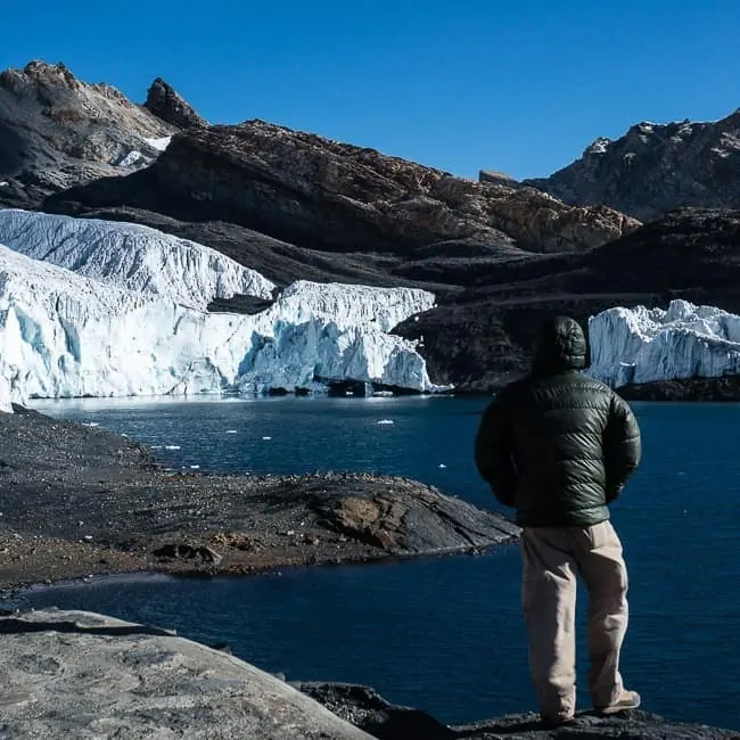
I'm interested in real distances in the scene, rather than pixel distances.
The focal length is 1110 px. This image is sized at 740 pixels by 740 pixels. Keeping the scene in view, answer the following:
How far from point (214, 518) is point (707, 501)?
470 inches

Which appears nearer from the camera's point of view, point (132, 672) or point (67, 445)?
point (132, 672)

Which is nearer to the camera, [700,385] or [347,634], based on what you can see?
[347,634]

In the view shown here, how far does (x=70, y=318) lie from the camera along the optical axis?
198ft

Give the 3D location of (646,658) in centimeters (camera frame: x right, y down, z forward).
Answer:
(293, 307, 1184)

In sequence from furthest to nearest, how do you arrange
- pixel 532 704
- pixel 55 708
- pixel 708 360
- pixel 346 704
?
pixel 708 360 → pixel 532 704 → pixel 346 704 → pixel 55 708

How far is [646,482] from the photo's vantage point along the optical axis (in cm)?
2856

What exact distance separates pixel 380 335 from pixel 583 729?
70.3 meters

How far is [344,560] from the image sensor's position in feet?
55.6

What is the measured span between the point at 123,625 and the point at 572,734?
2.53 metres

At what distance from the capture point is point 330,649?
40.4 ft

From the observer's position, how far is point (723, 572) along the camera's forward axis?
16.8 meters

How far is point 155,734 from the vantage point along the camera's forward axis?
439 centimetres

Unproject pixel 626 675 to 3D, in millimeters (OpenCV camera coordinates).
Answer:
(2579, 3071, 11195)

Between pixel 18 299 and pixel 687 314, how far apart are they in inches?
1543

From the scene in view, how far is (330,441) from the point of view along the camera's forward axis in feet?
133

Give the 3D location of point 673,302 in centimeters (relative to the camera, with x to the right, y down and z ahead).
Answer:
(1877, -419, 6894)

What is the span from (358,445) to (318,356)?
3555 centimetres

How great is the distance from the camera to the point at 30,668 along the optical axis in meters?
5.24

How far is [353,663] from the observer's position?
11.7 meters

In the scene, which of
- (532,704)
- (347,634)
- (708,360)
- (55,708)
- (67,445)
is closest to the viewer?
(55,708)

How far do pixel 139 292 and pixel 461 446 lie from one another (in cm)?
4221

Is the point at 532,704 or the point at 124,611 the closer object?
the point at 532,704
